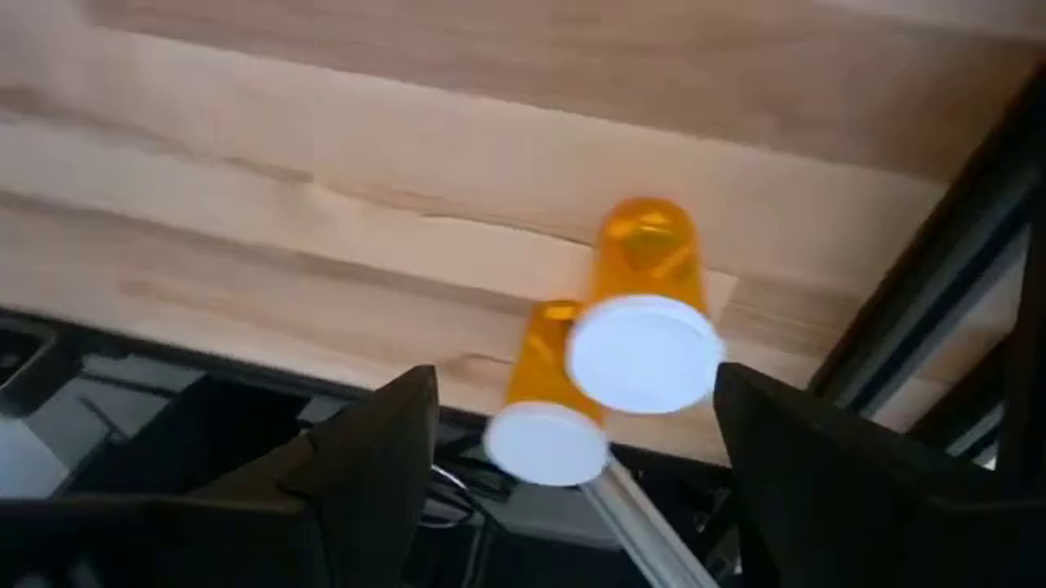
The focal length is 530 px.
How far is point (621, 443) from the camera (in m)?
0.294
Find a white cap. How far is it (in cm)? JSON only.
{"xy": [644, 345], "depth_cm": 15.4}
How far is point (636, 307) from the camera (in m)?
0.149
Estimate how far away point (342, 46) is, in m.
0.176
